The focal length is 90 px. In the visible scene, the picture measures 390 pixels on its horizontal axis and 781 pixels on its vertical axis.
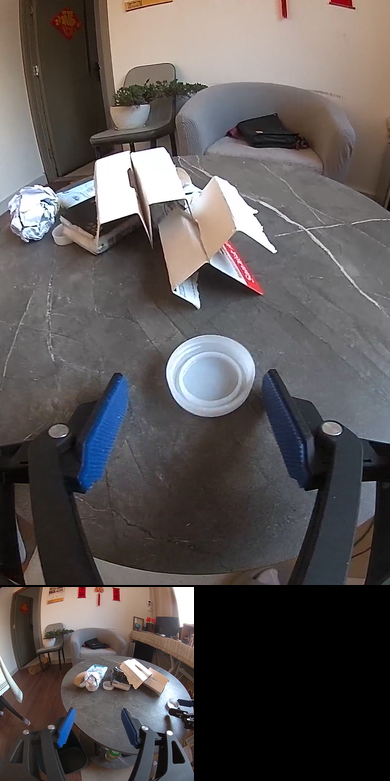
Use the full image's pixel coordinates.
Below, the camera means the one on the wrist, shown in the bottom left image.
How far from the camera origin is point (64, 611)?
118.2 centimetres

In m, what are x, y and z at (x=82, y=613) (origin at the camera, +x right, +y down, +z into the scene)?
(-0.249, -1.238, 1.253)

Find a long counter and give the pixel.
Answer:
(180, 648)

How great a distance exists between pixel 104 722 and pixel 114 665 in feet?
0.91

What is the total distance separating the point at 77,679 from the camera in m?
0.23

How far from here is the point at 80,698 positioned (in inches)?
8.55

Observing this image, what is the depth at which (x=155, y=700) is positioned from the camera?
21.0 centimetres

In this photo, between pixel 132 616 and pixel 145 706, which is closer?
pixel 145 706

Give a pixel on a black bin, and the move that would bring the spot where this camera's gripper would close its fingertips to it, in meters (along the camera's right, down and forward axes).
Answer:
[71, 758], offset (-0.168, 0.449, 0.304)

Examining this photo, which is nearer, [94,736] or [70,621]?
[94,736]

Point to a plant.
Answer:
(49,642)

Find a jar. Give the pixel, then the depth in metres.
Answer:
(111, 755), 0.286 metres

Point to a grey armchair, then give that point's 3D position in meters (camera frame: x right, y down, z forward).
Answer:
(98, 646), at (0.020, -0.526, 1.232)

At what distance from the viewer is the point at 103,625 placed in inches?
56.30

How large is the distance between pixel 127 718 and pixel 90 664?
1.077 feet

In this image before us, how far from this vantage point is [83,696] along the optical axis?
22.1cm

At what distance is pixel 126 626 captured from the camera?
145.7 cm

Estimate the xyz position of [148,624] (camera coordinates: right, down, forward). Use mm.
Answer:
(993, -1157, 1308)

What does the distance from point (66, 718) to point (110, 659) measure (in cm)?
39.3

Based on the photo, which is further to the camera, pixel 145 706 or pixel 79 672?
pixel 79 672

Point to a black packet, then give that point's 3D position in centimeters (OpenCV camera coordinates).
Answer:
[119, 679], at (5.9, -1.1, 23.7)

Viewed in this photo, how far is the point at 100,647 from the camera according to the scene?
1.24m

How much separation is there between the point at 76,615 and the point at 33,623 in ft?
5.42
